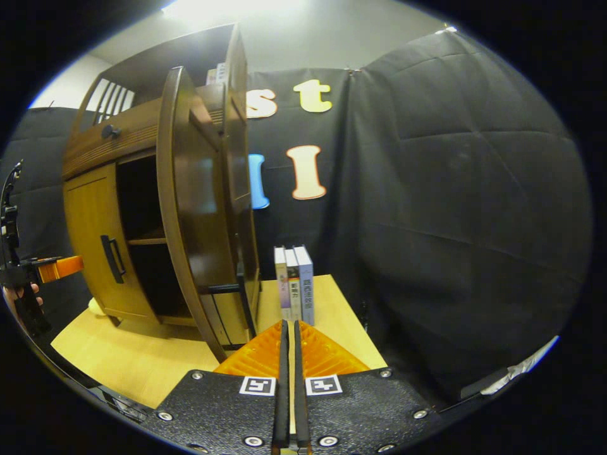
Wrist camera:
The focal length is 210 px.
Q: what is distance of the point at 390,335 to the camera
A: Somewhere near 29.7 in.
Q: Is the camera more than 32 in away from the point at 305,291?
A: nope
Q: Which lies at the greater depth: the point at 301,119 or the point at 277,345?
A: The point at 301,119 is the farther one.
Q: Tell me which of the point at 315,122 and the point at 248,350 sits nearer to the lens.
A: The point at 248,350.
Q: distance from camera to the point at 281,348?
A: It's roughly 3.6 in from the lens.
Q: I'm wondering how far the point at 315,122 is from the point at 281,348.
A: About 42.8 in, straight-line.
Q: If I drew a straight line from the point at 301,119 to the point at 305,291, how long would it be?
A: That's roughly 36.2 in.
